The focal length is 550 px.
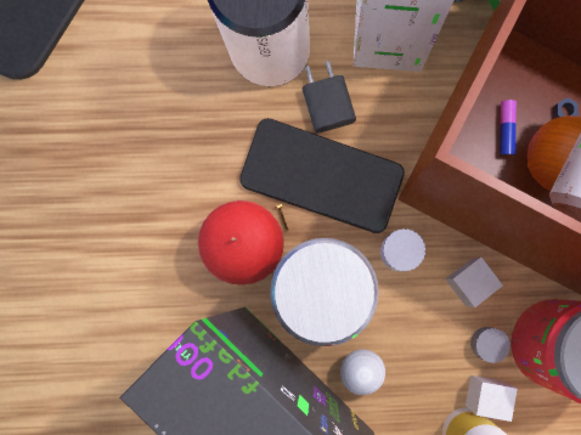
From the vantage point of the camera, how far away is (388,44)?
469 millimetres

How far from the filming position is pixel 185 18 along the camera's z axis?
538mm

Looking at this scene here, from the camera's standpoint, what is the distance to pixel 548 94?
506 mm

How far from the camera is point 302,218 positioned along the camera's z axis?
1.668 ft

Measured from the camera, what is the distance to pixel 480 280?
0.460m

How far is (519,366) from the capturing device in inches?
18.37

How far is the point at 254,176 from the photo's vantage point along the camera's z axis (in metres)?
0.507

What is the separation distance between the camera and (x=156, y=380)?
30.2 cm

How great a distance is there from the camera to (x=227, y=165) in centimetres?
51.9
